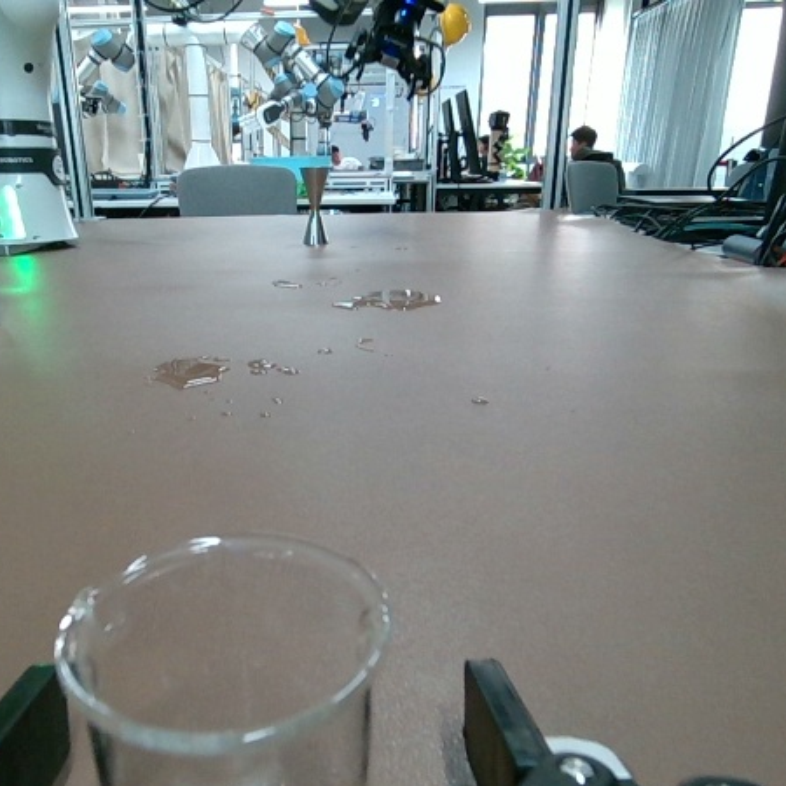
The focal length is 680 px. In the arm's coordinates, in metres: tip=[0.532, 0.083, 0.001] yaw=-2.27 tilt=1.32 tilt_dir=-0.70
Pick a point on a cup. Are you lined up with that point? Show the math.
Cup: pixel (217, 664)
Spot straight below the gripper: (269, 695)
Offset right in the picture ≈ -0.015 m
Offset up in the picture ≈ 0.011 m
Picture right, in the arm's axes = (cos(yaw), sin(yaw)) = (cos(-2.27), sin(-2.27)) = (-0.644, -0.765)
Picture up, in the arm's axes = (-sin(yaw), cos(yaw)) = (0.765, -0.644)
Move = offset right * picture right + offset up * picture up = -0.015 * (-0.644, -0.765) + 0.011 * (0.765, -0.644) = (0.018, 0.004) m
New position = tip + move = (0.532, 0.083) + (0.018, 0.004) = (0.550, 0.087) m
Distance to move = sqrt(0.018^2 + 0.004^2) = 0.018 m
Lined up (within 0.02 m)? 0.018 < 0.02, so yes
